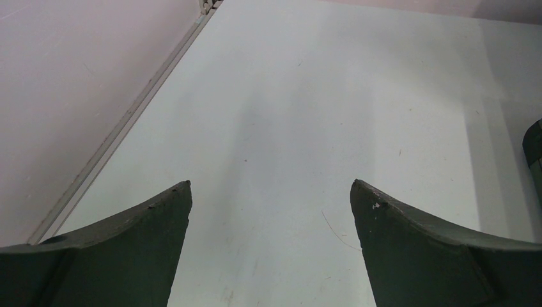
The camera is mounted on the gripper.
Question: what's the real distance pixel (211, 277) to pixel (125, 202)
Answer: 0.115 metres or so.

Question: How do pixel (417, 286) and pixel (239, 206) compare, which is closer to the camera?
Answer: Pixel (417, 286), it seems.

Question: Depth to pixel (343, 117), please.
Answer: Approximately 0.314 metres.

